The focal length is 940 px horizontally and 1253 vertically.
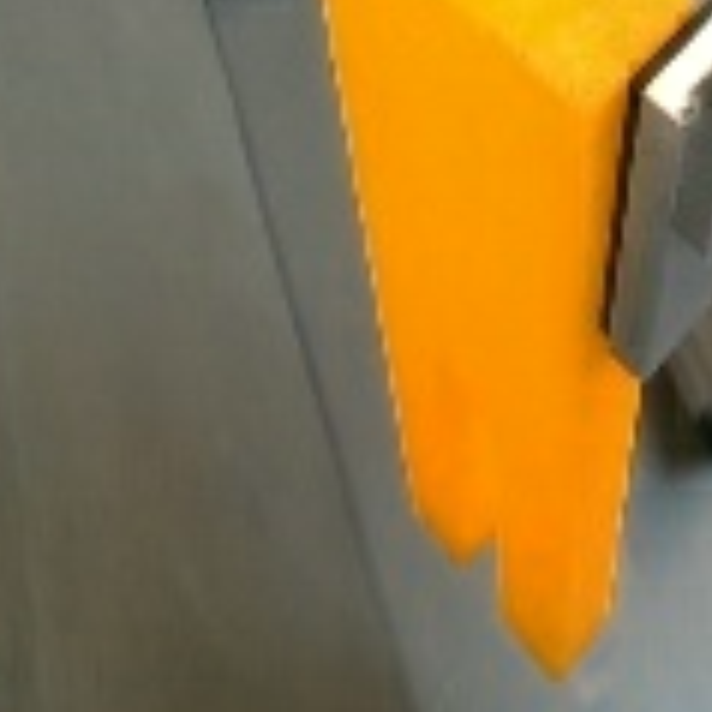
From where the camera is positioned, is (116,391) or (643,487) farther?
(643,487)

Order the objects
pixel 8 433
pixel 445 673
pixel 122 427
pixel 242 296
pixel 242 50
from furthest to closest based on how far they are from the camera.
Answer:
pixel 242 50 → pixel 242 296 → pixel 445 673 → pixel 122 427 → pixel 8 433

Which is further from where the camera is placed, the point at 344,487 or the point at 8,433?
the point at 344,487

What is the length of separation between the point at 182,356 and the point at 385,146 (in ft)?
0.627

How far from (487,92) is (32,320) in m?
0.208

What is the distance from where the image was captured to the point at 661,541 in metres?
0.328

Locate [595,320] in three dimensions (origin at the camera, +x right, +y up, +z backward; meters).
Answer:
(0.035, 0.004, -0.134)

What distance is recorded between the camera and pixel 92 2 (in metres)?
0.415

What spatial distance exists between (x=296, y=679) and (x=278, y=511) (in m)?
0.047

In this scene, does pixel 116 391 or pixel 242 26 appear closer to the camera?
pixel 116 391

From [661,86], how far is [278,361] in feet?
0.867

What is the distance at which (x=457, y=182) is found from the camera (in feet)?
0.441

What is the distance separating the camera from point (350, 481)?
35.6 centimetres

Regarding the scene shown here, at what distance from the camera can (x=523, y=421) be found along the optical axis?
0.530ft

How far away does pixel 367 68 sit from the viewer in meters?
0.138

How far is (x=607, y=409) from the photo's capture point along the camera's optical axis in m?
0.154

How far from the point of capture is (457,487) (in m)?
0.213

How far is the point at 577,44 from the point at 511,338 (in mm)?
48

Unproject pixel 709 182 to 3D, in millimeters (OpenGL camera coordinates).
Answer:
(41, 15, -105)

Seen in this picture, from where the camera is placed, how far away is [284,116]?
0.454 metres

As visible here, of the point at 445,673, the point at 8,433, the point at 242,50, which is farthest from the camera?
the point at 242,50

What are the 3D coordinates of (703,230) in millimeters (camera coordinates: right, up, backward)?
(42, 11, -109)

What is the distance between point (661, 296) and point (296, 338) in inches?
10.48
